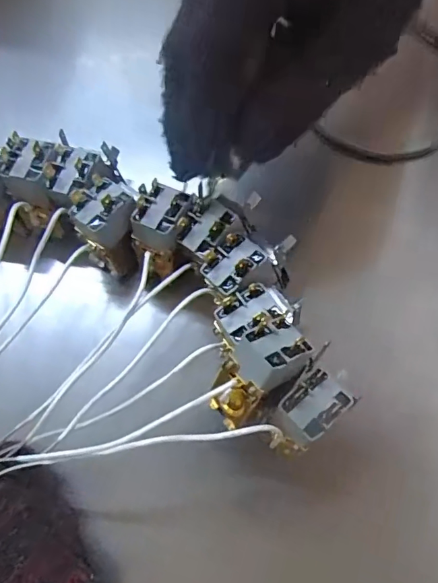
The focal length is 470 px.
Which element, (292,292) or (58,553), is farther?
(292,292)

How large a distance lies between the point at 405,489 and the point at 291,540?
0.366 feet

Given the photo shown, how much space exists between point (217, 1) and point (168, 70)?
0.036 m

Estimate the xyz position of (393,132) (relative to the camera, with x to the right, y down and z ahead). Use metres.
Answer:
(0.135, -0.123, 0.361)

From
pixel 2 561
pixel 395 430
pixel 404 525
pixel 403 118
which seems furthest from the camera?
pixel 395 430

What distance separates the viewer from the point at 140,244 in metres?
0.250

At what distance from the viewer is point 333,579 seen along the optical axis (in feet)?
1.208

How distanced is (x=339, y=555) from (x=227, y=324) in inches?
10.69

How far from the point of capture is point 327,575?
0.370 metres

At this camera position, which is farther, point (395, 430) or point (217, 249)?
point (395, 430)

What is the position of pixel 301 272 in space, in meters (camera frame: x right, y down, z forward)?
(0.080, -0.018, 0.454)

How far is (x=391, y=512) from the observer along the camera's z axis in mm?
402

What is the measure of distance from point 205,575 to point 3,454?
0.698ft

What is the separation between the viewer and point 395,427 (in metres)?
0.435

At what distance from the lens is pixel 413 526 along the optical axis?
1.290 ft

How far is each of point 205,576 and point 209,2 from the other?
37.3 centimetres

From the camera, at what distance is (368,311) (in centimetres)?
45.2

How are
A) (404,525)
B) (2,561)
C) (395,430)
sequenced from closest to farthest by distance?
(2,561)
(404,525)
(395,430)

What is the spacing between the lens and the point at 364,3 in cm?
19.9

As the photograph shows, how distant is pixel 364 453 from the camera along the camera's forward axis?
1.412 feet

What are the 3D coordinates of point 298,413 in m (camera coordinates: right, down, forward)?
(0.035, 0.054, 0.208)

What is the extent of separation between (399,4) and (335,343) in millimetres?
311
